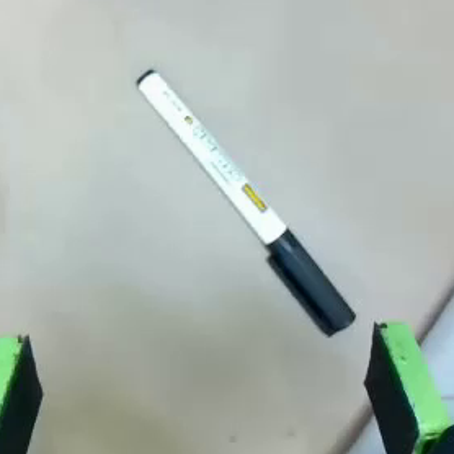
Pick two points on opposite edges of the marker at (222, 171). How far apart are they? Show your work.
Physical span ~ 13.9 cm
Endpoints: (145, 72), (342, 327)
Apparent span = sqrt((342 - 145)**2 + (327 - 72)**2) = 322 px
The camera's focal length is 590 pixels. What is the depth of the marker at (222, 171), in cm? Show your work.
Depth = focal length * physical span / apparent span = 590 * 13.9 / 322 = 25.5 cm
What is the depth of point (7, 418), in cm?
10.8
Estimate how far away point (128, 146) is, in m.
0.25
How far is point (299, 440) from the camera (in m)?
0.24
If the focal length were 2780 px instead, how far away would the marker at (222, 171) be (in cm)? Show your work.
Depth = focal length * physical span / apparent span = 2780 * 13.9 / 322 = 120.0 cm
